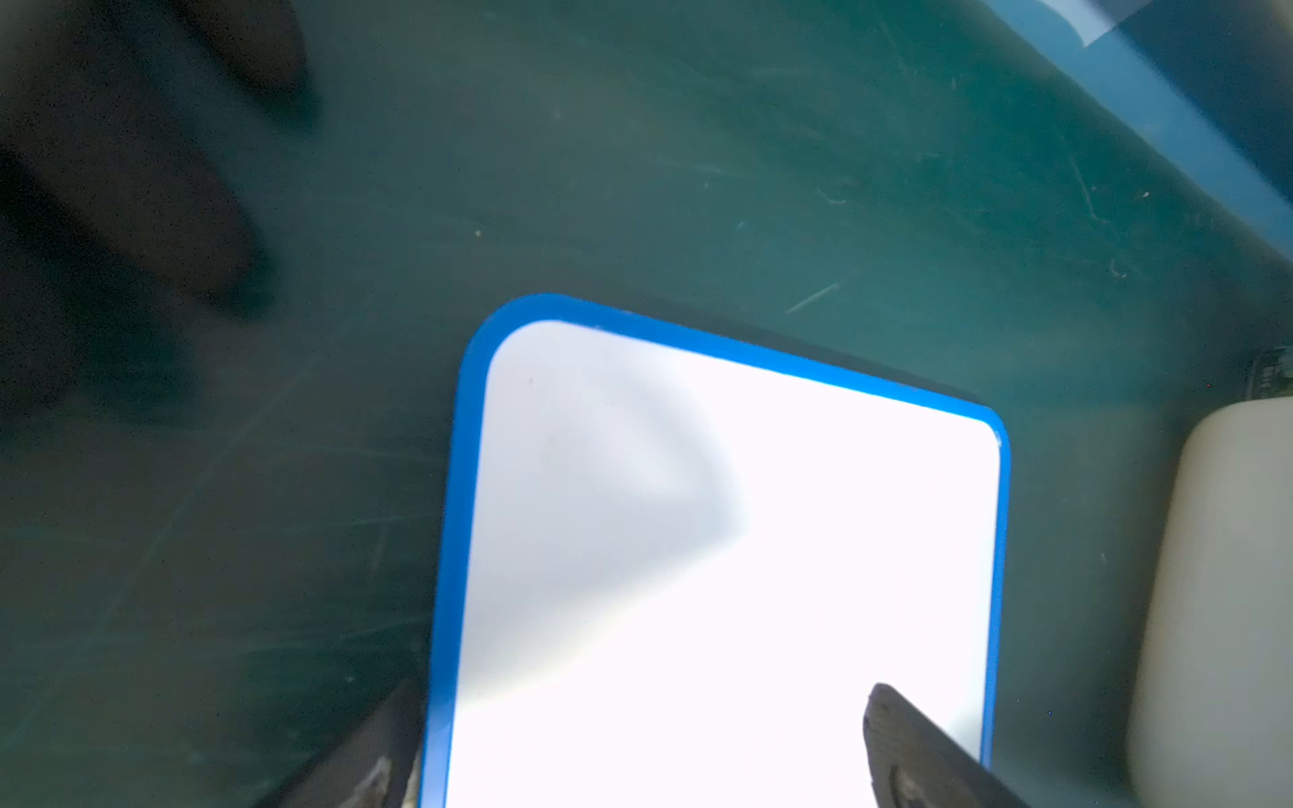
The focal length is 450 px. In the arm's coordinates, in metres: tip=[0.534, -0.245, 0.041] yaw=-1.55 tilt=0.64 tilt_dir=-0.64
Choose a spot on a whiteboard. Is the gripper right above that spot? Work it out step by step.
Whiteboard: at (724, 514)
Spot straight below the gripper: (603, 644)
Error right in the image ≈ 0.037 m
Error up in the image ≈ 0.028 m
Image right, in the arm's axes = (cos(yaw), sin(yaw)) = (cos(-1.55), sin(-1.55)) = (0.021, -1.000)
Image up, in the arm's axes = (-sin(yaw), cos(yaw)) = (1.000, 0.021)
Move = error right · image right + error up · image up = 0.037 · (0.021, -1.000) + 0.028 · (1.000, 0.021) = (0.029, -0.036) m
Target = tip + move = (0.534, -0.245) + (0.029, -0.036) = (0.563, -0.281) m
Distance to move = √(0.029² + (-0.036)²) = 0.046 m
Lined up (within 0.02 m)? 0.046 ≥ 0.02, so no
